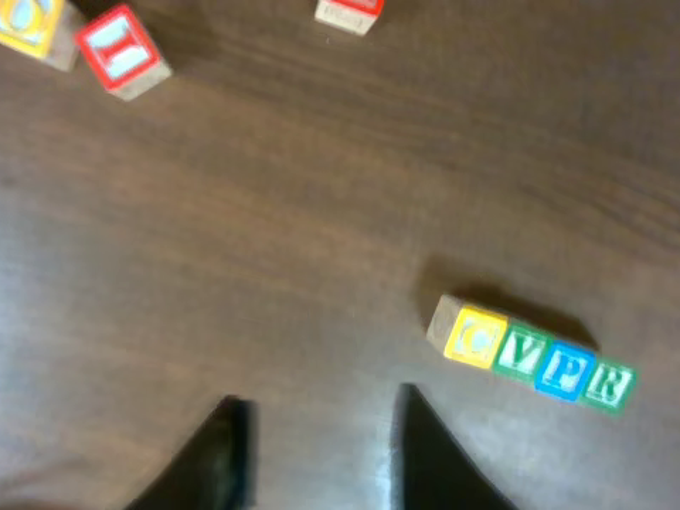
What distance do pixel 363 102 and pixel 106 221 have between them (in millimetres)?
159

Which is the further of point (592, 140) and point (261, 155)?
point (592, 140)

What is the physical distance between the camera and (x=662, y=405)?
328 mm

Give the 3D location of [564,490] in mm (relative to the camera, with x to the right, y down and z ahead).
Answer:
(156, 165, 329)

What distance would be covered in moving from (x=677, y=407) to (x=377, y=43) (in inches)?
12.42

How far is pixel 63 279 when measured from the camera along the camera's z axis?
0.825 ft

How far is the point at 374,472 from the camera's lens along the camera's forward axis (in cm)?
30.4

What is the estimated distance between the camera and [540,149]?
0.924 feet

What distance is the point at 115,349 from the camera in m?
0.263

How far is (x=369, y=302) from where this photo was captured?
282mm

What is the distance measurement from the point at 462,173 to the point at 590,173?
8.1 centimetres

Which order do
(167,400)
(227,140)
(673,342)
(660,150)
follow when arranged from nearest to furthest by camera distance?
(227,140) → (167,400) → (660,150) → (673,342)

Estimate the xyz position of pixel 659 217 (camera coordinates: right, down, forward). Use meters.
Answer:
(0.201, -0.024, 0.302)

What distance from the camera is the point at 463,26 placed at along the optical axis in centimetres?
26.2

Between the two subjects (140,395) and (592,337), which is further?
(592,337)

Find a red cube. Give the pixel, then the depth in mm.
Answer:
(125, 50), 210 mm

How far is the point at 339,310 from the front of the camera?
11.04 inches

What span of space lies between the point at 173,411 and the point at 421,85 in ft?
0.797
